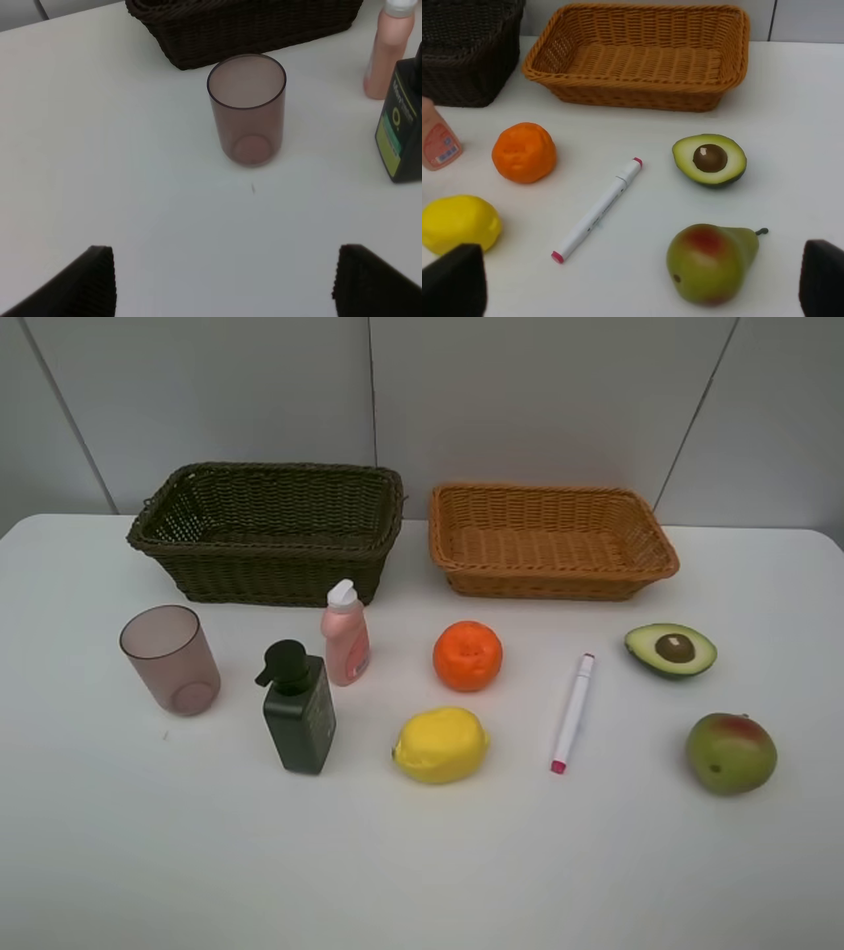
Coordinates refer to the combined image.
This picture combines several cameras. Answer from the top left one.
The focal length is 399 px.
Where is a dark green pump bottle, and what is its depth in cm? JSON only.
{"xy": [402, 126], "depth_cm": 32.2}
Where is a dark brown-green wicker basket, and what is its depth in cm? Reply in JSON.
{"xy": [250, 27], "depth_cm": 45.2}
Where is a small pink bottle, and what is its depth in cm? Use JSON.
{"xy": [389, 53], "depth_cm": 38.2}
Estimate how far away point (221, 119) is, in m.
0.347
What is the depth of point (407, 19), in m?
0.356
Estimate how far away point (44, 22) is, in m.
0.562
